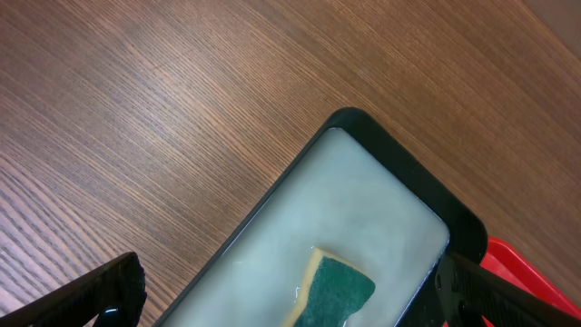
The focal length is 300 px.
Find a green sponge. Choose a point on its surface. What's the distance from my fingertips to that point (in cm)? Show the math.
Where the fingertips would meet: at (288, 268), depth ≈ 9.5 cm
Green sponge: at (338, 289), depth ≈ 24.0 cm
Forward = object depth - fingertip depth = 24.0 - 9.5 = 14.5 cm
Right of the fingertips ≈ 3.9 cm
Down from the fingertips ≈ 6.8 cm
Straight-line distance = √(forward² + right² + down²) = √(14.5² + 3.9² + 6.8²) = 16.5 cm
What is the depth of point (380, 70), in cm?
31.4
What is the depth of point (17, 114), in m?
0.239
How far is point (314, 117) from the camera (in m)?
0.292
